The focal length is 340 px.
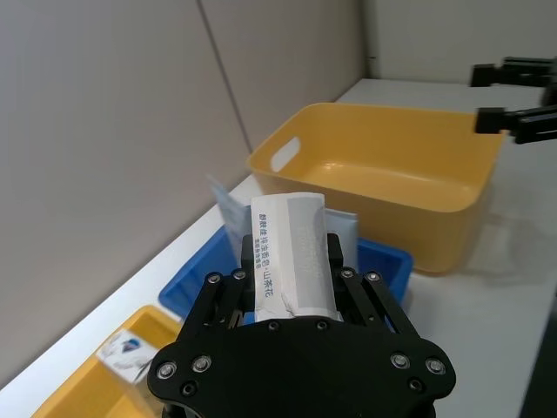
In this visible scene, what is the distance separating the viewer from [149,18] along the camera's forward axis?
42.1 centimetres

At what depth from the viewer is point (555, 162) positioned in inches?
21.19

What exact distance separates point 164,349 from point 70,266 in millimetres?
400

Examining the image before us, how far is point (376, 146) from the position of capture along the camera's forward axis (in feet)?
1.835

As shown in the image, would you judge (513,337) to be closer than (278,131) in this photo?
Yes

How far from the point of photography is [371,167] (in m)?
0.591

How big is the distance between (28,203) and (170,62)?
0.249 meters

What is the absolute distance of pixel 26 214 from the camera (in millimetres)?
375

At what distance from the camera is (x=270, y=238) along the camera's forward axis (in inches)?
5.90

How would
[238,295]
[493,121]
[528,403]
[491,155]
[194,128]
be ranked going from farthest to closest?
[194,128] > [491,155] > [528,403] > [493,121] > [238,295]

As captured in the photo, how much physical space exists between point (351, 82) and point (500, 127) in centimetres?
71.0

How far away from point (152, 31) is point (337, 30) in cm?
49.3

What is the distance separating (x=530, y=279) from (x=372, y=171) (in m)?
0.275

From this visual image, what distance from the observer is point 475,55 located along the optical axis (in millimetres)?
762

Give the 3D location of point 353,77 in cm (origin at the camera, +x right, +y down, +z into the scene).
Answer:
(20.2, -34.9, 90.8)

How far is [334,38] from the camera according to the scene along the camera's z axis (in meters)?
0.780

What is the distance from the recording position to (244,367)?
0.104 m

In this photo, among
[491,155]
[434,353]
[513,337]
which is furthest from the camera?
[491,155]

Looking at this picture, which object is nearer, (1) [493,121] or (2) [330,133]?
(1) [493,121]

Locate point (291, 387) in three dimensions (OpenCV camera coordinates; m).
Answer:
(0.004, 0.052, 0.099)

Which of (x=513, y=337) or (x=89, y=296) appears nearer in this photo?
(x=513, y=337)

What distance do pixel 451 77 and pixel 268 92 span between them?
0.480 meters

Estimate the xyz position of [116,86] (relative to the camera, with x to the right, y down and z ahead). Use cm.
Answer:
(-19.7, -14.9, 41.3)
